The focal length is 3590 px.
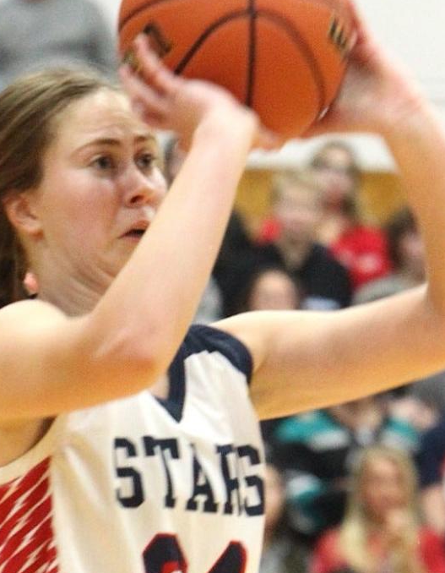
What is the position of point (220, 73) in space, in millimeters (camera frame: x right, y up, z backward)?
(-3, 312, -5264)

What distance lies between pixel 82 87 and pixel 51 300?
334mm

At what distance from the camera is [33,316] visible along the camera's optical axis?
17.1ft

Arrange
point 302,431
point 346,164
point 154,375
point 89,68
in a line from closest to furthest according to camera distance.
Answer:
point 154,375
point 89,68
point 302,431
point 346,164

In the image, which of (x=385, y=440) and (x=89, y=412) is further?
(x=385, y=440)

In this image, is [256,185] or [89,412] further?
[256,185]

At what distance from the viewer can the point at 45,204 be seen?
18.1ft

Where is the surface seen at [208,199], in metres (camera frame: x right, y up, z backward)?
(-0.02, 0.12, -4.96)

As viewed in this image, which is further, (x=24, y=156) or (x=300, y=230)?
(x=300, y=230)

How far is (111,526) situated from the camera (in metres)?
5.28

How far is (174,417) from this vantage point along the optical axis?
5.48m

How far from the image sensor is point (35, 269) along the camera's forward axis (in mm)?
5643

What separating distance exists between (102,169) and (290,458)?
8220 mm

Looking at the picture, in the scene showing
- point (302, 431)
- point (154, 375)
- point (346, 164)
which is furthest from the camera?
point (346, 164)

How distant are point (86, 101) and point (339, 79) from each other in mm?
394

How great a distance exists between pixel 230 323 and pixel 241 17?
2.66ft

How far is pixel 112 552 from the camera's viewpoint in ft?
17.3

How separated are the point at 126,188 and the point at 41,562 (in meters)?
0.58

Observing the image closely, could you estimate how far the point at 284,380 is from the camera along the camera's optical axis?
5.91 metres

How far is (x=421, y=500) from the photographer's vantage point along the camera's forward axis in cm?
1372

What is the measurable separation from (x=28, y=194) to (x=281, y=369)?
0.59m

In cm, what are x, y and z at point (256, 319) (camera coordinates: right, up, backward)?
(6, -6, -599)

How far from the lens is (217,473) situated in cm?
543
